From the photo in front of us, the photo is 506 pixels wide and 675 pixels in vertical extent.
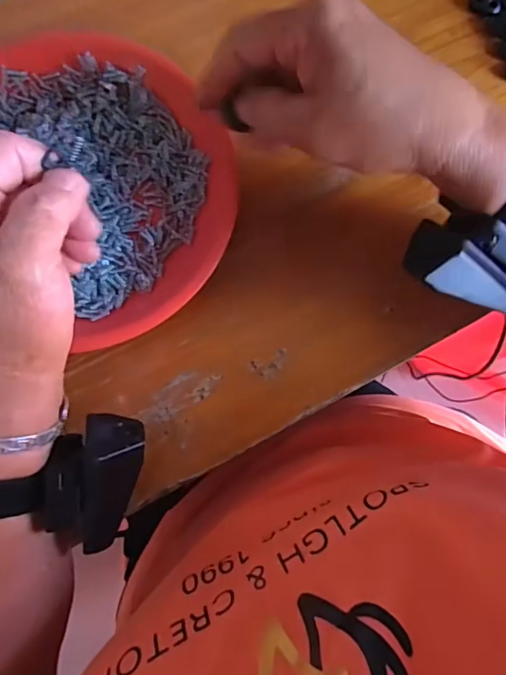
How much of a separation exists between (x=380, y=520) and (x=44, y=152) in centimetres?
22.3

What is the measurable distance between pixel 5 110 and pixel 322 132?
222 millimetres

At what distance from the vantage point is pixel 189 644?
226 mm

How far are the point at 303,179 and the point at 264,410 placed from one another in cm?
15.7

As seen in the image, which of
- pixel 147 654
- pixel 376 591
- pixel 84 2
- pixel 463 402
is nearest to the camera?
pixel 376 591

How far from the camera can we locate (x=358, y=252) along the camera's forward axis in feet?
1.091

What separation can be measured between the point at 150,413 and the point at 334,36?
0.750 ft

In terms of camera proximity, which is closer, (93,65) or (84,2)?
(93,65)

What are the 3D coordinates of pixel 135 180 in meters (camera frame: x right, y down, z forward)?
(-0.074, -0.102, 0.332)

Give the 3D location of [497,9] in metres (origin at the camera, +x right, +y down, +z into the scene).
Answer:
(0.174, -0.233, 0.338)

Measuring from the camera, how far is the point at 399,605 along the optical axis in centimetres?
19.5

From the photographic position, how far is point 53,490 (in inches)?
9.83

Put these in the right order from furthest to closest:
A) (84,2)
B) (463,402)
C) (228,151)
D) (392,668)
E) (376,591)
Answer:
(463,402) → (84,2) → (228,151) → (376,591) → (392,668)

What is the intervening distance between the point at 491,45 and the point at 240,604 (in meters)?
0.383

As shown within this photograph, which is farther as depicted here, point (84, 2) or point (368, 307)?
point (84, 2)

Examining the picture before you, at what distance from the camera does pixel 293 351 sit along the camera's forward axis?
0.325 metres

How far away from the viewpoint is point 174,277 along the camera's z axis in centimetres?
31.7

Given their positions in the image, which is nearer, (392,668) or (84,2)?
(392,668)

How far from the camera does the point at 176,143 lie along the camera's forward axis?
1.077 feet

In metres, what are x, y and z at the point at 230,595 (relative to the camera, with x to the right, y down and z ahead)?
(-0.009, 0.115, 0.237)

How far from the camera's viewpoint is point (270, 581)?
0.233 metres

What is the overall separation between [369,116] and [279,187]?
0.132 meters

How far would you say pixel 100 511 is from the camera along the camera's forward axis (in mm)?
267
